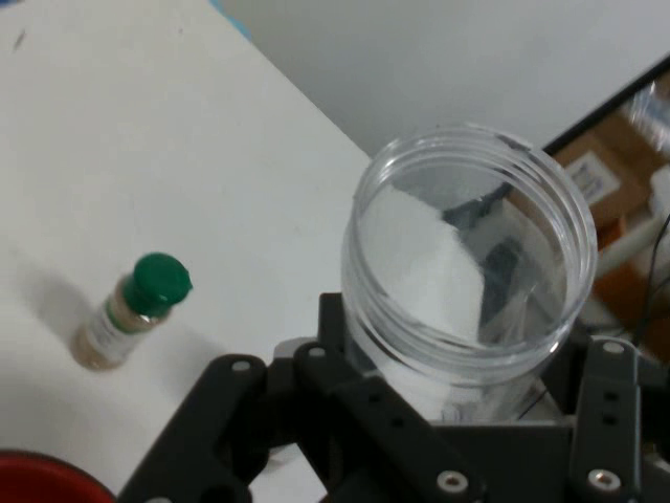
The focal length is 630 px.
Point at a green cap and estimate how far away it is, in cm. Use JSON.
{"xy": [159, 282], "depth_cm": 38.2}
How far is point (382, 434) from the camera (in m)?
0.10
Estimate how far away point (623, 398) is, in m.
0.12
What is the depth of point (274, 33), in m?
1.10
